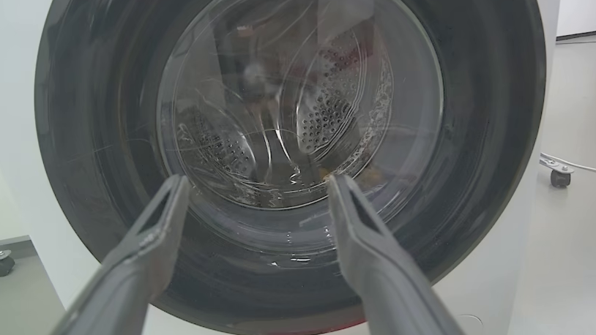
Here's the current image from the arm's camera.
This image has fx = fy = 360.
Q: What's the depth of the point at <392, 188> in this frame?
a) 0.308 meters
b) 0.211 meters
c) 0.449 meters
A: c
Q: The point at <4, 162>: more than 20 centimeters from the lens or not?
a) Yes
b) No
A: a
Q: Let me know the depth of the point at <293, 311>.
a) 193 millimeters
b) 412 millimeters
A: b
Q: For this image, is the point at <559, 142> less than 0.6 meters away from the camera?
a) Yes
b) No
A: b
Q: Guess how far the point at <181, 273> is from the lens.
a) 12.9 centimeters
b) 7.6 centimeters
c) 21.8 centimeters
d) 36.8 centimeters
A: d
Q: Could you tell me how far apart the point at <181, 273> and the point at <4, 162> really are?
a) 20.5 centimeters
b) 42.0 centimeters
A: a
